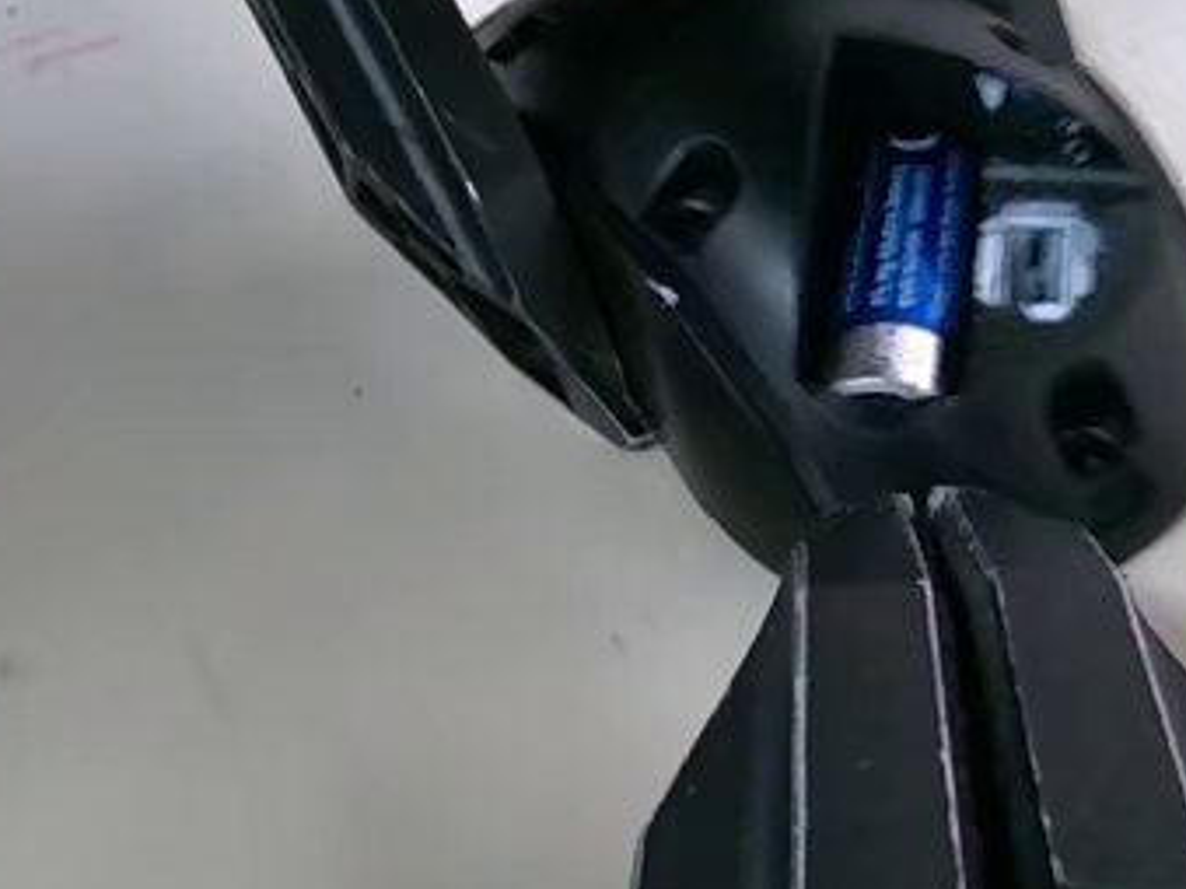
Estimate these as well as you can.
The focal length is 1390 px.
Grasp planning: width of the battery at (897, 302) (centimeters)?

1.1

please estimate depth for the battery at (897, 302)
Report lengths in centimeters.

12.6

